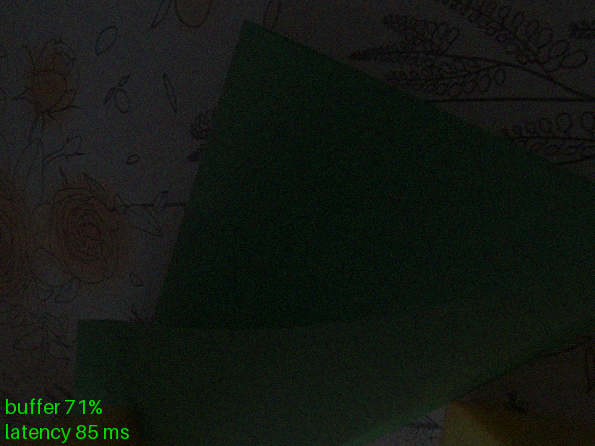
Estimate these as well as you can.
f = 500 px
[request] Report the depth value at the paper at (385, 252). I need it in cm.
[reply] Around 8.5 cm.
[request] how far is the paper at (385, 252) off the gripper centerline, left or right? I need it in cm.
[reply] 1.6 cm right.
